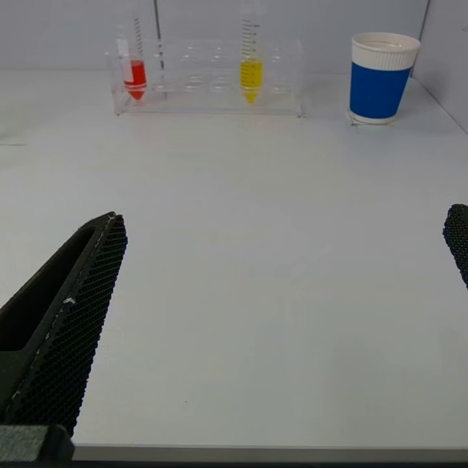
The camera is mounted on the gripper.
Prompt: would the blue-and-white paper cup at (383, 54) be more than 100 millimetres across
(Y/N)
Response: N

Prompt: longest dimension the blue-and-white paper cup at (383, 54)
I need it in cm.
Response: 11 centimetres

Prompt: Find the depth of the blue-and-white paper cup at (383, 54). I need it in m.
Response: 0.46 metres

